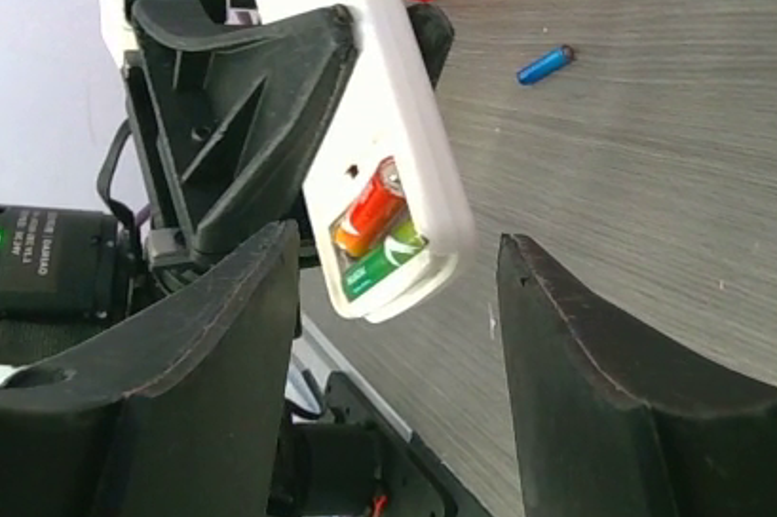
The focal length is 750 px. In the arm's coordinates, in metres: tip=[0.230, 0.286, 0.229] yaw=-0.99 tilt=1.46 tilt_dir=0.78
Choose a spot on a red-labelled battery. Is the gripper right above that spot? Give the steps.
Red-labelled battery: pixel (379, 204)
Spot straight below the gripper: (437, 255)
Error right in the picture ≈ -0.015 m
Error up in the picture ≈ 0.016 m
Picture right, in the arm's axes = (cos(yaw), sin(yaw)) = (cos(-0.99), sin(-0.99)) = (0.549, -0.836)
Picture up, in the arm's axes = (-sin(yaw), cos(yaw)) = (0.836, 0.549)
Move = error right · picture right + error up · picture up = -0.015 · (0.549, -0.836) + 0.016 · (0.836, 0.549) = (0.005, 0.021) m
Target = tip + move = (0.230, 0.286) + (0.005, 0.021) = (0.235, 0.307) m
Length of the move = √(0.005² + 0.021²) = 0.022 m
Lined up (within 0.02 m)? 0.022 ≥ 0.02, so no
